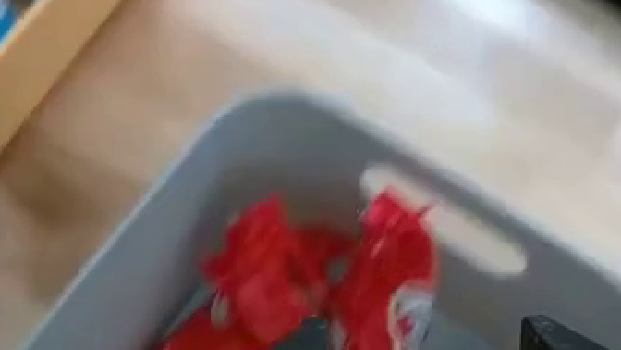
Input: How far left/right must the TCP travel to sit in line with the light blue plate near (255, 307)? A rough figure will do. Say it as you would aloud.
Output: not in this picture
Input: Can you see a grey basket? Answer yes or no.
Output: yes
